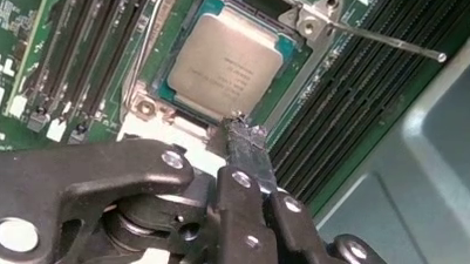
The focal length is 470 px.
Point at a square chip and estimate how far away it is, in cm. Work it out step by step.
Pixel: (229, 61)
Opposite edges: (199, 111), (252, 20)
Size in pixels = √((252 − 199)² + (111 − 20)²) = 105 px
Physical size ≈ 4.8 cm
Distance from the camera = focal length × physical size ÷ size in pixels = 470 × 4.8 ÷ 105 = 21.5 cm
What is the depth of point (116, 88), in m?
0.23
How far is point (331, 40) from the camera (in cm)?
20.9
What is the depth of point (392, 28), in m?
0.21
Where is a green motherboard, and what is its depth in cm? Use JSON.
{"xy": [67, 18], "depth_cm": 20.2}
